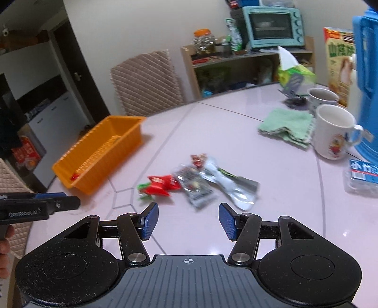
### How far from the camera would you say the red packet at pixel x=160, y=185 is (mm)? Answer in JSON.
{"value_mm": 306}

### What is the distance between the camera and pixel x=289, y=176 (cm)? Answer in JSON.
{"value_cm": 27.8}

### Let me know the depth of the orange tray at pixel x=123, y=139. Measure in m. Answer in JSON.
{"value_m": 0.419}

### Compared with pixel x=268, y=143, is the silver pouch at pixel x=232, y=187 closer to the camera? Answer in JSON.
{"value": true}

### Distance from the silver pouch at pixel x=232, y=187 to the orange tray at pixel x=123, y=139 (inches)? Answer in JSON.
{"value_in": 11.4}

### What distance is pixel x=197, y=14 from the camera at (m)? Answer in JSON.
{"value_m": 0.948}

